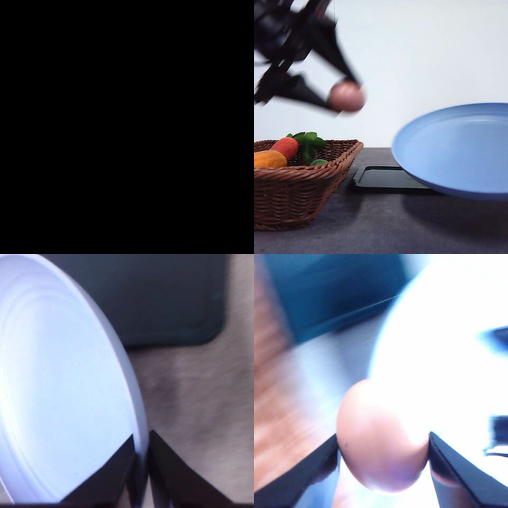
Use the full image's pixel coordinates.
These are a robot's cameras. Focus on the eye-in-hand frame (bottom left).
The spot at pixel (33, 292) has a depth from the camera of 15.5 centimeters.
The plate @ (60, 381) has a depth from the camera of 16.9 centimeters.
The spot at pixel (135, 297) has a depth from the camera of 23.9 centimeters.
